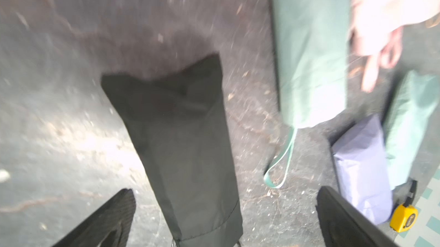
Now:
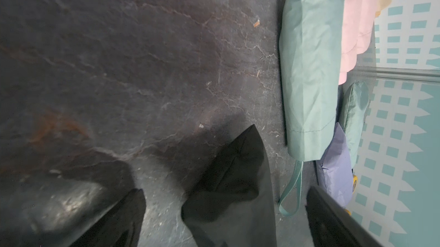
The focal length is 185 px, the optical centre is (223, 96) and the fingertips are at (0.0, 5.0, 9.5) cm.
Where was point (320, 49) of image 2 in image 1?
out of view
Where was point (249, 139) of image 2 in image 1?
[204, 61]
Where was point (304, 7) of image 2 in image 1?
out of view
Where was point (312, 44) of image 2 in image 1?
out of view
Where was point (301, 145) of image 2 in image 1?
[290, 105]
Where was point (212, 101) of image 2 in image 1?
[174, 18]
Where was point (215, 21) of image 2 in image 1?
out of view
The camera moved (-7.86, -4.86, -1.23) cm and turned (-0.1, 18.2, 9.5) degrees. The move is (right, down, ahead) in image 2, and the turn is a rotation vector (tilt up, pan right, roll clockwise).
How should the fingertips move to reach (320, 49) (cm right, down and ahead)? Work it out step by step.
Match in image 1: out of view, so can't triangulate
Depth by eye: about 16.1 cm
Right of the camera: about 8.5 cm
Down from the camera: about -3.8 cm
From the fingertips = (right, down, depth) - fingertips = (8.5, -3.8, 16.1) - (0.0, 5.0, 9.5) = (8.5, -8.8, 6.6) cm
If I closed now, would that point be between the fingertips? no
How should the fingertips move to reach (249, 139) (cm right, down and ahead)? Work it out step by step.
Match in image 1: (204, 61)
Lens distortion: small
With the camera's turn undone = (204, 61) rotated by (0.1, -18.2, -9.5) degrees = (134, 66)
Shift in x = 134 - 249 = -115 px
Pixels from centre = 134 - 223 = -89 px
Depth = (focal length * move right - pixels from centre * move ahead) / shift = (185 * (-7.86) - (-89) * (-1.23)) / (-115) = (-1454.1 - 109.47) / (-115) = -1563.57 / (-115) = 13.6 cm
Right of the camera: about 1.9 cm
Down from the camera: about 3.0 cm
From the fingertips = (right, down, depth) - fingertips = (1.9, 3.0, 13.6) - (0.0, 5.0, 9.5) = (1.9, -2.0, 4.1) cm
If I closed now, would that point be between the fingertips? no
